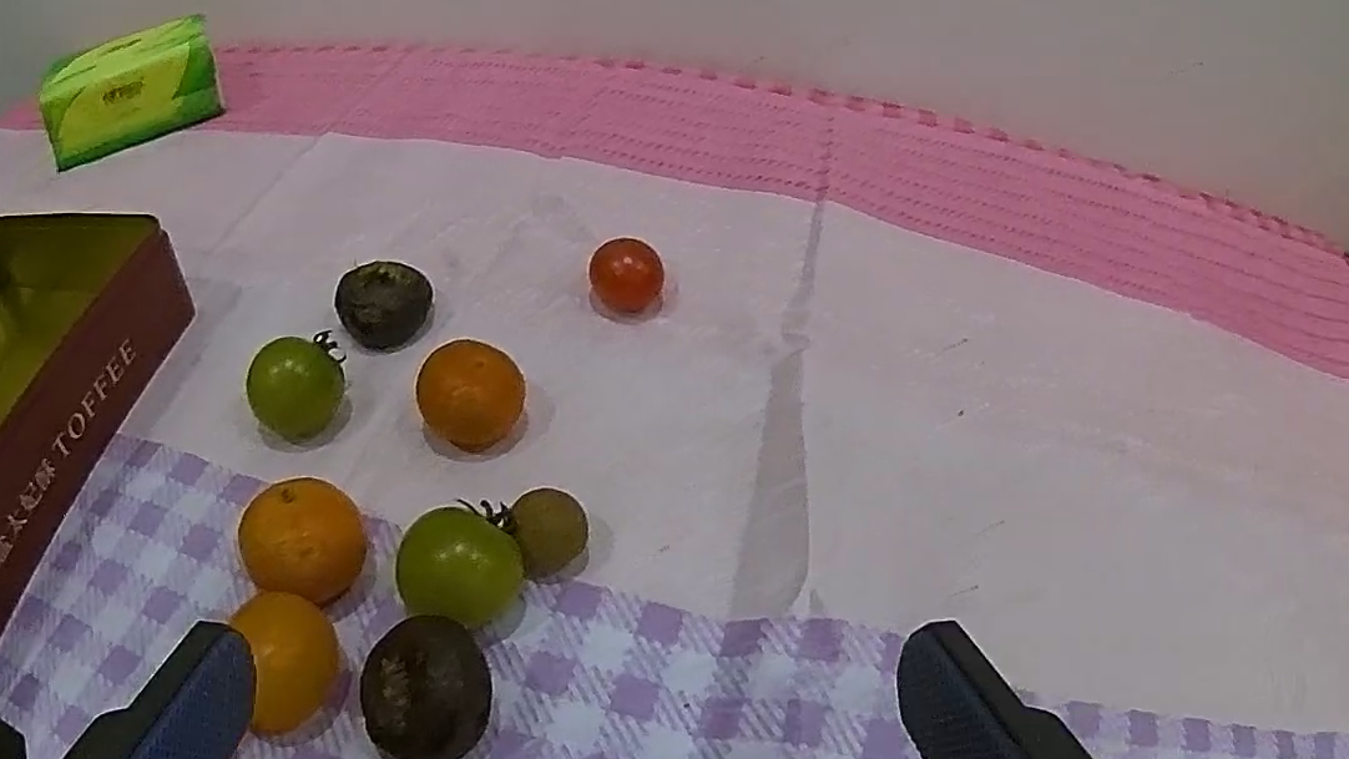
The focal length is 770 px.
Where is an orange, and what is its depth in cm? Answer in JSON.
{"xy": [301, 534], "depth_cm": 20.9}
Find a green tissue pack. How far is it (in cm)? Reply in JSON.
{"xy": [147, 84], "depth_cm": 43.7}
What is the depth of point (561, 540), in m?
0.225
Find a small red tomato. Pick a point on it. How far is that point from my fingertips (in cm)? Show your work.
Where the fingertips would meet: at (583, 615), depth ~ 12.9 cm
Small red tomato: at (626, 274), depth ~ 30.7 cm
Forward = object depth - fingertip depth = 30.7 - 12.9 = 17.8 cm
Right of the fingertips ~ 1.9 cm
Down from the fingertips ~ -8.8 cm
Total distance = sqrt(forward**2 + right**2 + down**2) = sqrt(17.8**2 + 1.9**2 + (-8.8)**2) = 19.9 cm
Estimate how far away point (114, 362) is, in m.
0.272
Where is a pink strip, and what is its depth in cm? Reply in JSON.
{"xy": [1221, 263], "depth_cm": 36.1}
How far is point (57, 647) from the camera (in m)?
0.206
